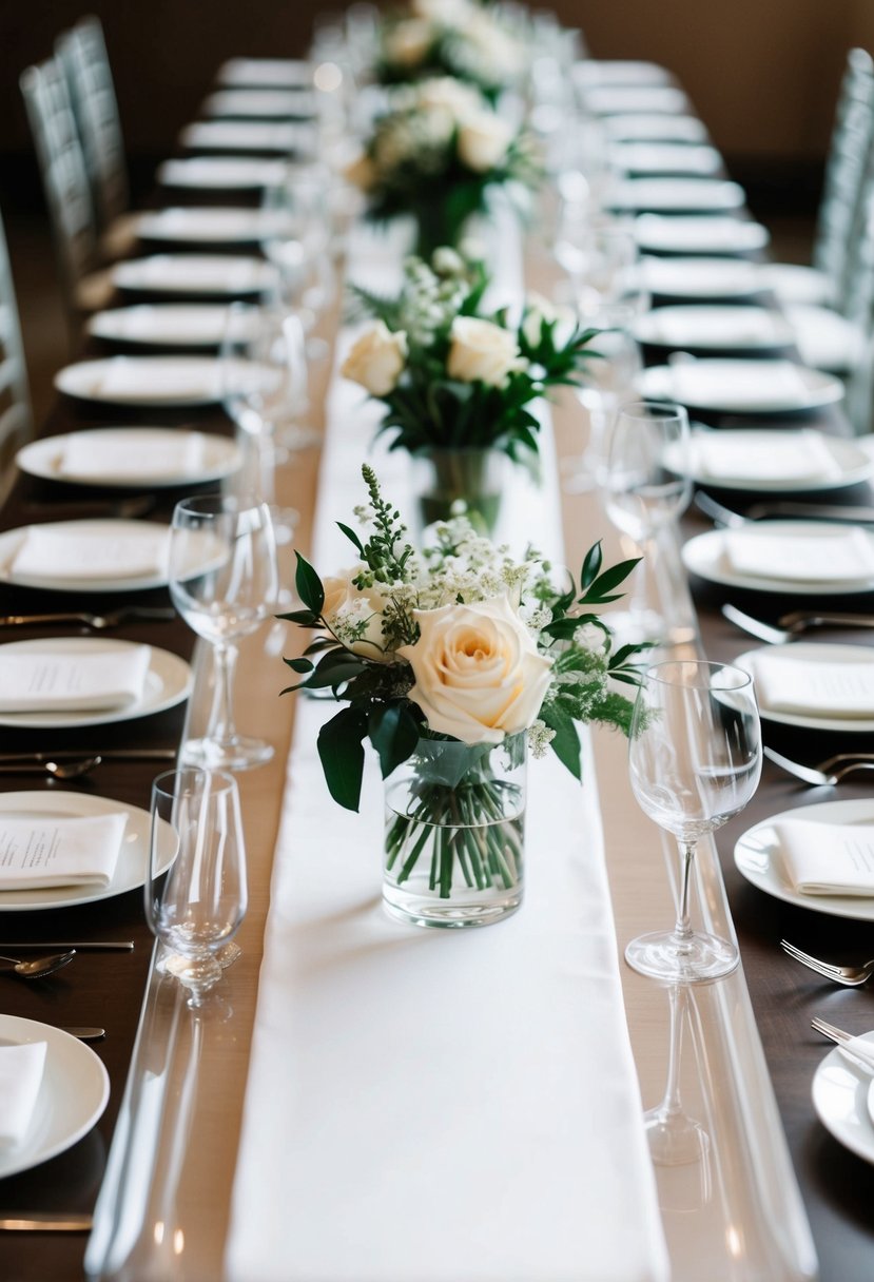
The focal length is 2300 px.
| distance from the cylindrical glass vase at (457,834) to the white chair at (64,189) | 261 cm. |
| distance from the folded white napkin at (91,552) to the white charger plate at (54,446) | 33 cm. |
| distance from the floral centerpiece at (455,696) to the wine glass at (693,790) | 18 cm. |
